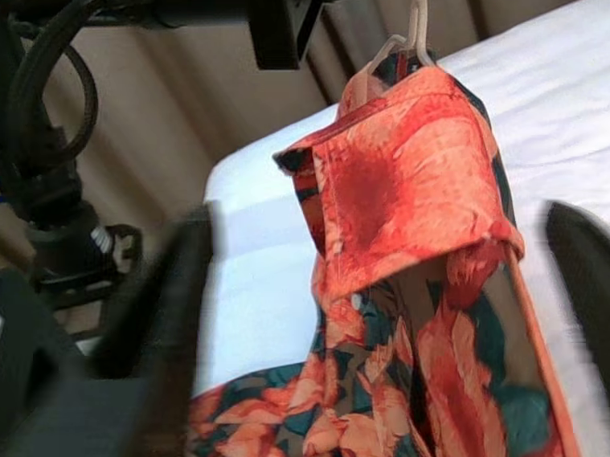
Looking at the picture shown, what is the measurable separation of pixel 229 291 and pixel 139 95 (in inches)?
33.65

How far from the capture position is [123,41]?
1.225 meters

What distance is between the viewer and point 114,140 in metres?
1.381

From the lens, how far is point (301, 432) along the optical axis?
16.74 inches

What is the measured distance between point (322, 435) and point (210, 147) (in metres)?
1.159

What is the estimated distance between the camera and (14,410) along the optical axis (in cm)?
34.0

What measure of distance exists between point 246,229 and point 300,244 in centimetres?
11.1

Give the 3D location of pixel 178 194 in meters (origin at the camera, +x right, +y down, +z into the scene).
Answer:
(-0.367, -0.098, 1.535)

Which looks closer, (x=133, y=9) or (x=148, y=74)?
(x=133, y=9)

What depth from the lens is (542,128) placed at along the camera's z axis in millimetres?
603

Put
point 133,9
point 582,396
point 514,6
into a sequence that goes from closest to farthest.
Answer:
point 133,9 → point 582,396 → point 514,6

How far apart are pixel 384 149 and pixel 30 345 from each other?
332 millimetres

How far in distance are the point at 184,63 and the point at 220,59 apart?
0.089 metres

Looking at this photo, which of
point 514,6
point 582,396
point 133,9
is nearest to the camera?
point 133,9

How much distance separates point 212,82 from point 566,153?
99.2cm

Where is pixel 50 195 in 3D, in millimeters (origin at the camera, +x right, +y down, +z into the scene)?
(-306, -40, 644)

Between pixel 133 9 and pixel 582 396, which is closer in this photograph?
pixel 133 9

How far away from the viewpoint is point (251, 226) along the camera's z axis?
28.26 inches

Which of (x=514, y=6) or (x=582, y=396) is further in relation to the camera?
(x=514, y=6)

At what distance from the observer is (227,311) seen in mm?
625

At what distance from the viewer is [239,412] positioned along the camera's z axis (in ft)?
1.591

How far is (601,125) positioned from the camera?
22.19 inches

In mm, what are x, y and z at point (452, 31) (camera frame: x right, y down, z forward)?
(343, -457, 1171)
